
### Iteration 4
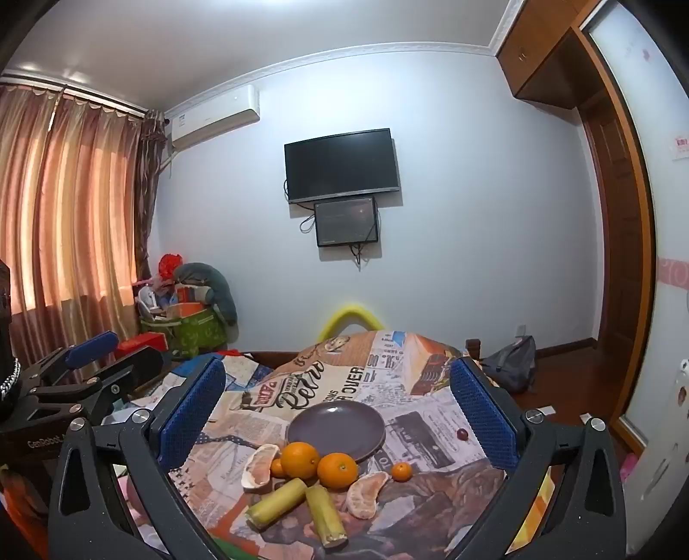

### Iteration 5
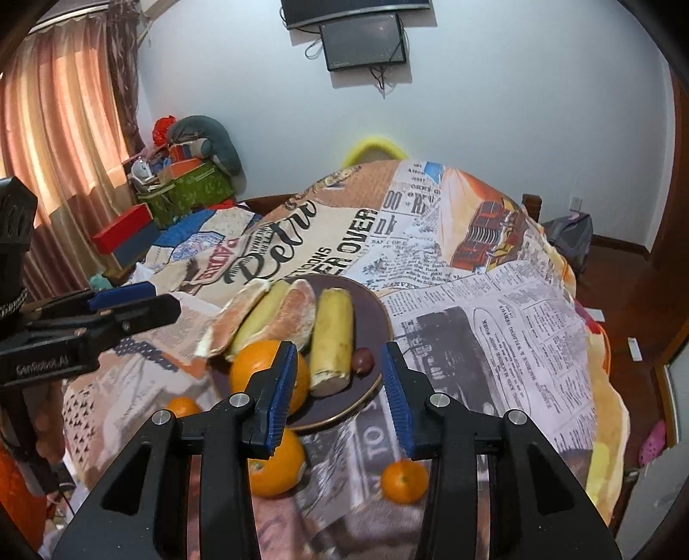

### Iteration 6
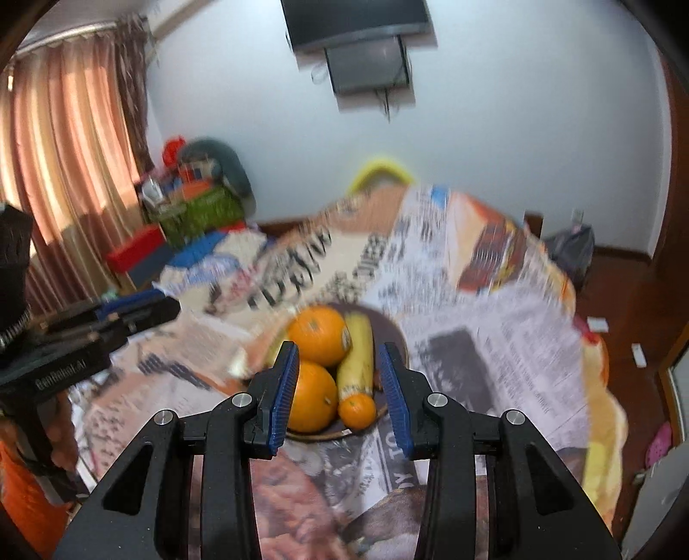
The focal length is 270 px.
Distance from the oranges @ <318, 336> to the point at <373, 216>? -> 1.4 feet
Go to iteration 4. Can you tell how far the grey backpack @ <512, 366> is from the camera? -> 4.2 feet
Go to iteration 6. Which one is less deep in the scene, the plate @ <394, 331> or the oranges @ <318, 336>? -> the oranges
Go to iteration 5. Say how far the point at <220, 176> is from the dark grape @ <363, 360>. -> 5.6 feet
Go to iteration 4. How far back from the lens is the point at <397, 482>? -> 1.1 feet
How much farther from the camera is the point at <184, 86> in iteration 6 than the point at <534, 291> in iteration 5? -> 3.3 feet
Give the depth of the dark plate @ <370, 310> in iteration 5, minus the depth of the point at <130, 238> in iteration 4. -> -4.5 feet
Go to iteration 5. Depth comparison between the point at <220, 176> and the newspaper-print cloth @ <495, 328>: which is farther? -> the point at <220, 176>
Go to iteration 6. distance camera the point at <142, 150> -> 4.8 feet
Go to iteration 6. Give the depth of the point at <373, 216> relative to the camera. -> 2.0 feet
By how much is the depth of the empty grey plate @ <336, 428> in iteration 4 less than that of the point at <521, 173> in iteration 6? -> 2.0 feet
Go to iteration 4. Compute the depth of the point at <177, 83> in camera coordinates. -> 4.8 feet
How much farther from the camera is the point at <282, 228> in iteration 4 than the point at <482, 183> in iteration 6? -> 1.8 feet
